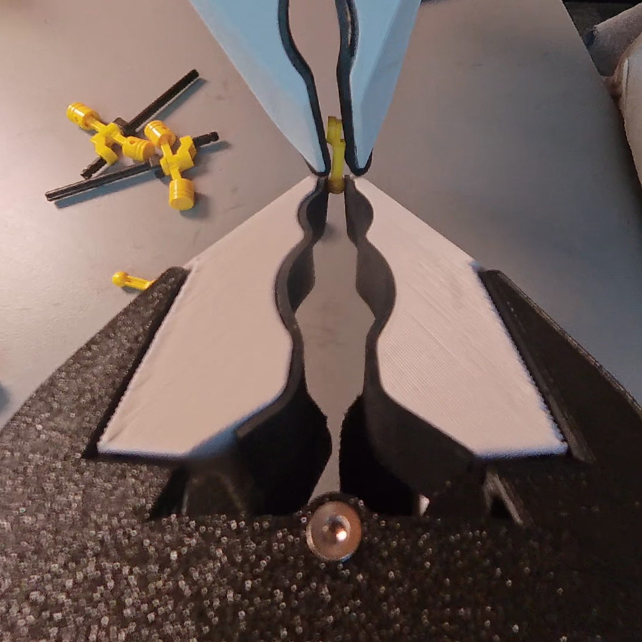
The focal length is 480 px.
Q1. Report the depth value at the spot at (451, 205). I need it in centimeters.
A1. Maybe 20 centimeters.

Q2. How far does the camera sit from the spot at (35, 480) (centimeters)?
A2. I'd estimate 7 centimeters.

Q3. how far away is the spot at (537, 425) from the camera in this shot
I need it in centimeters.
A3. That's 7 centimeters.

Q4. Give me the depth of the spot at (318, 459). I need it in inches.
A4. Roughly 7 inches.

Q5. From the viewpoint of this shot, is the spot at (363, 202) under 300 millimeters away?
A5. Yes.

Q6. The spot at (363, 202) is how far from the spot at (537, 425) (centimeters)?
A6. Close to 7 centimeters.

